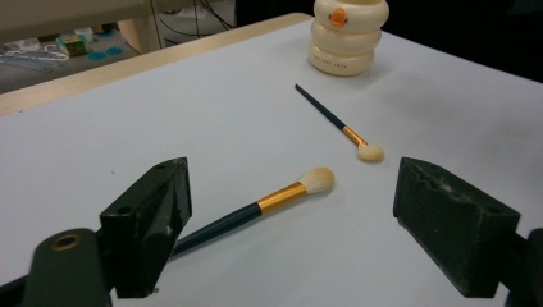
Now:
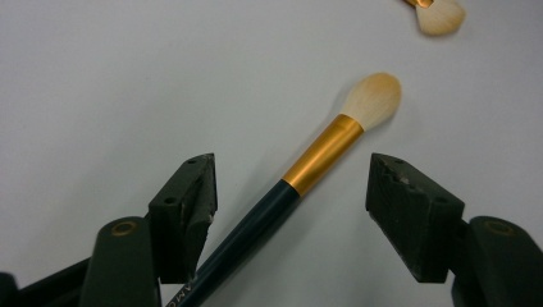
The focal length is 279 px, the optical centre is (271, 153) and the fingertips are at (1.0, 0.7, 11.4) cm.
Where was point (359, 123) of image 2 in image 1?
[305, 187]
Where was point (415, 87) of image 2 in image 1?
[348, 182]
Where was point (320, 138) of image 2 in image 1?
[282, 189]
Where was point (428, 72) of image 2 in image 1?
[356, 176]
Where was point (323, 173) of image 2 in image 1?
[279, 206]
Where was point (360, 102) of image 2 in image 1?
[307, 177]
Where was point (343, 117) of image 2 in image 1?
[298, 182]
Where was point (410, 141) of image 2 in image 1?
[338, 206]
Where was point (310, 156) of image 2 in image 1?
[274, 195]
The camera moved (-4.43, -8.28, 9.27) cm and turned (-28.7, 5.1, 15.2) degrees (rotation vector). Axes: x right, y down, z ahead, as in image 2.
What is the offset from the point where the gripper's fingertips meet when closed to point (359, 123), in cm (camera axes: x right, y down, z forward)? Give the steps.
Match in image 1: (305, 187)
Lens distortion: small
Corrected for the turn = (305, 187) rotated by (28.7, -5.1, -15.2) degrees = (270, 36)
Disparity in x = 270 − 359 = -89 px
Pixels from centre = 270 − 271 = -1 px
Depth = (focal length × move right − pixels from centre × move ahead) ÷ disparity = (279 × (-4.43) − (-1) × 9.27) ÷ (-89) = (-1235.97 − (-9.27)) ÷ (-89) = -1226.7 ÷ (-89) = 13.8 cm
Right of the camera = (x − centre x) × depth ÷ focal length = (359 − 271) × 13.8 ÷ 279 = 4.4 cm
Down from the camera = (y − centre y) × depth ÷ focal length = (123 − 153) × 13.8 ÷ 279 = -1.5 cm
Offset = (right, down, depth) − fingertips = (4.4, -1.5, 13.8) − (1.0, 0.7, 11.4) = (3.4, -2.2, 2.4) cm
Between the fingers? no
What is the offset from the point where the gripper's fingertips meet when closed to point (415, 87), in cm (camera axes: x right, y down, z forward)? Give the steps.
Match in image 1: (348, 182)
Lens distortion: small
Corrected for the turn = (348, 182) rotated by (28.7, -5.1, -15.2) degrees = (313, 18)
Disparity in x = 313 − 415 = -102 px
Pixels from centre = 313 − 271 = 42 px
Depth = (focal length × move right − pixels from centre × move ahead) ÷ disparity = (279 × (-4.43) − 42 × 9.27) ÷ (-102) = (-1235.97 − 389.34) ÷ (-102) = -1625.31 ÷ (-102) = 15.9 cm
Right of the camera = (x − centre x) × depth ÷ focal length = (415 − 271) × 15.9 ÷ 279 = 8.2 cm
Down from the camera = (y − centre y) × depth ÷ focal length = (87 − 153) × 15.9 ÷ 279 = -3.8 cm
Offset = (right, down, depth) − fingertips = (8.2, -3.8, 15.9) − (1.0, 0.7, 11.4) = (7.2, -4.5, 4.5) cm
Between the fingers? no
